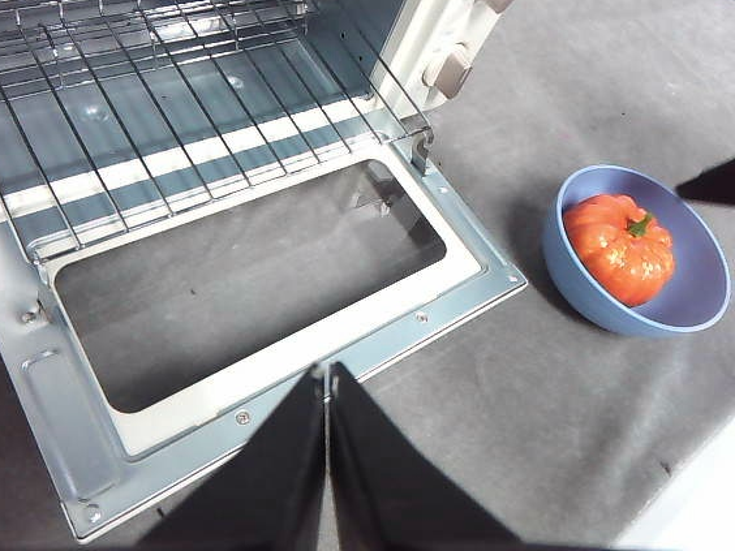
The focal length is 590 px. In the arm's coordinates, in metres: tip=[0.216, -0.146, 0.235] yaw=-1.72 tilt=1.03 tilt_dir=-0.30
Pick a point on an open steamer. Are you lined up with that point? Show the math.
Open steamer: pixel (228, 175)
Spot straight below the gripper: (231, 546)
Error right in the image ≈ -0.025 m
Error up in the image ≈ 0.200 m
Image right, in the arm's axes = (cos(yaw), sin(yaw)) = (cos(-1.72), sin(-1.72)) = (-0.149, -0.989)
Image up, in the arm's axes = (-sin(yaw), cos(yaw)) = (0.989, -0.149)
Move = error right × image right + error up × image up = -0.025 × (-0.149, -0.989) + 0.200 × (0.989, -0.149) = (0.202, -0.005) m
Goal = tip + move = (0.216, -0.146) + (0.202, -0.005) = (0.418, -0.151) m
Length of the move = √(0.202² + (-0.005)²) = 0.202 m
Lined up (within 0.02 m)? 0.202 ≥ 0.02, so no
